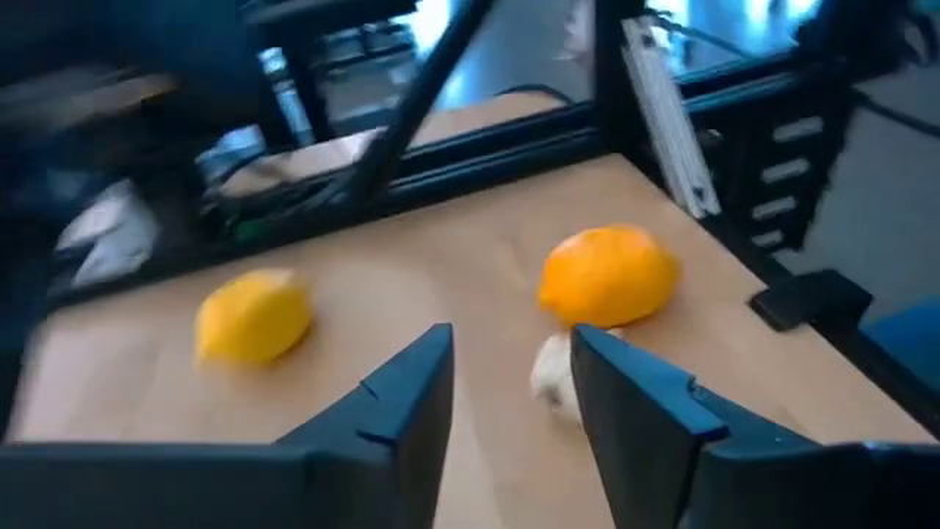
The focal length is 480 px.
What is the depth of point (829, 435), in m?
0.204
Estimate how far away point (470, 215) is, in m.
0.374
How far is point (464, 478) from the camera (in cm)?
21.9
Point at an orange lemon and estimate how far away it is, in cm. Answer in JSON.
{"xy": [610, 275], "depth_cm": 24.5}
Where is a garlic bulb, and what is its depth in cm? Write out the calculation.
Location: (554, 372)
Endpoints: (547, 340), (558, 414)
Apparent span = √((558 − 547)² + (414 − 340)²) = 75 px
Physical span ≈ 3.4 cm
Distance = focal length × physical span / apparent span = 480 × 3.4 / 75 = 21.8 cm
